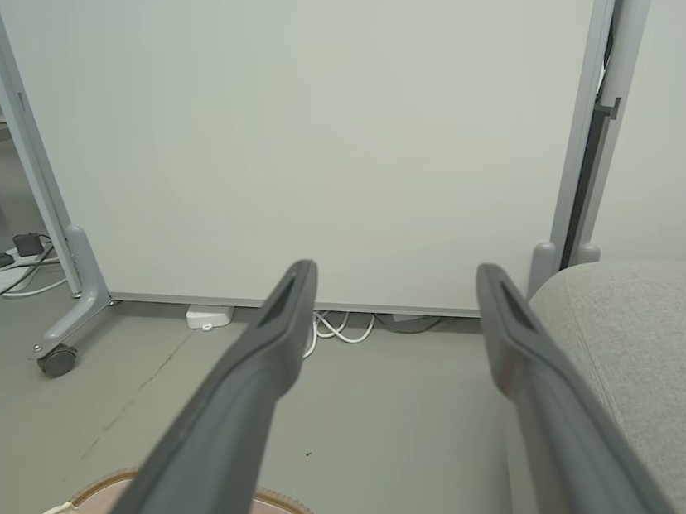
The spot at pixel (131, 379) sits 33.0 in from the camera.
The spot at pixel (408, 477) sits 23.4 in from the camera.
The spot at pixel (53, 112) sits 30.9 in from the camera.
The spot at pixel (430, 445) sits 25.1 in from the camera.
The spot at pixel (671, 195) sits 24.2 in from the camera.
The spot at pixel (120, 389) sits 32.2 in from the camera.
